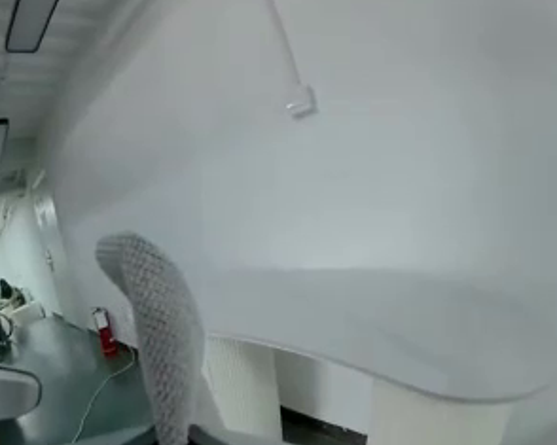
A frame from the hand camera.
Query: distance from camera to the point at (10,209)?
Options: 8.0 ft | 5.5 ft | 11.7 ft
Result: 11.7 ft
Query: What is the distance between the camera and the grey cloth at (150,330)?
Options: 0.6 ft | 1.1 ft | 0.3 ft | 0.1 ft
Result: 0.3 ft
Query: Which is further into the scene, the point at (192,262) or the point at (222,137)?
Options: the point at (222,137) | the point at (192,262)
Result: the point at (192,262)
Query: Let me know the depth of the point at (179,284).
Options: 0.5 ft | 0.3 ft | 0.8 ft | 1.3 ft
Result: 0.3 ft
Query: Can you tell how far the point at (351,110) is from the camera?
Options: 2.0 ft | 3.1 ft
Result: 3.1 ft
